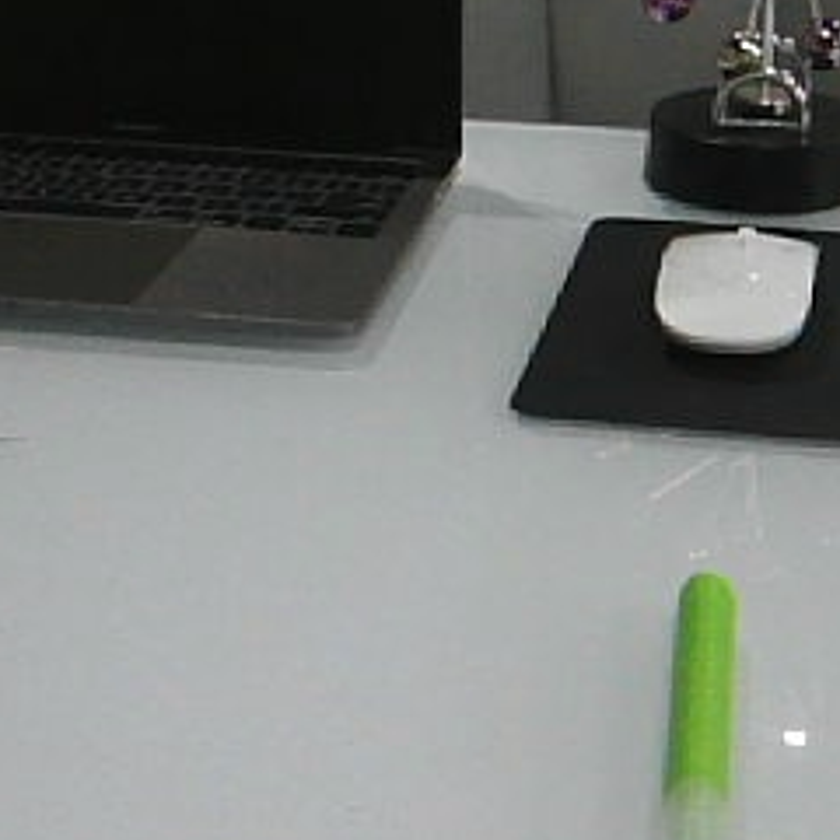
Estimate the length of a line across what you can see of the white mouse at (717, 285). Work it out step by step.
True size ≈ 5.6 cm
Endpoints: (660, 276), (809, 301)
Apparent size = √((809 − 660)² + (301 − 276)²) = 151 px
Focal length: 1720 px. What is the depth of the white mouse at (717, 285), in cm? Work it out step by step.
Distance from the camera = focal length × true size / apparent size = 1720 × 5.6 / 151 = 63.8 cm
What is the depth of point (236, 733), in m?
0.423
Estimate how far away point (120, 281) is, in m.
0.650
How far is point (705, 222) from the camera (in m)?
0.751
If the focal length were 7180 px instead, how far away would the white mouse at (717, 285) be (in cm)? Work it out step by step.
Distance from the camera = focal length × true size / apparent size = 7180 × 5.6 / 151 = 266.3 cm
